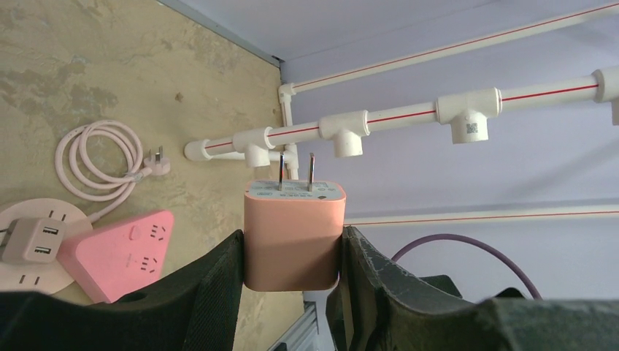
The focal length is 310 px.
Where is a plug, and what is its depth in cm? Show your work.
Pixel: (37, 233)
Endpoints: (34, 218), (34, 262)
Size in pixels = 262 - 218 = 44 px
True size ≈ 4.2 cm
Depth = focal length × true size / size in pixels = 310 × 4.2 / 44 = 29.6 cm
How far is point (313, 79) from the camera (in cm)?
90.3
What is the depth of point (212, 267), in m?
0.094
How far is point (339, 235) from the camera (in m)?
0.132
